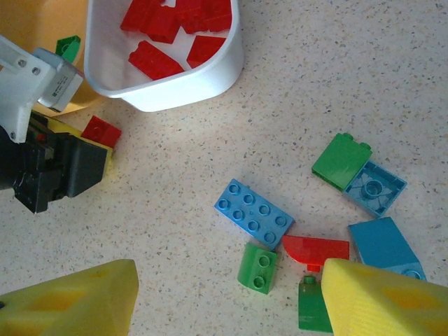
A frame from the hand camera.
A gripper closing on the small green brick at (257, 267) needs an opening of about 0.03 metres.
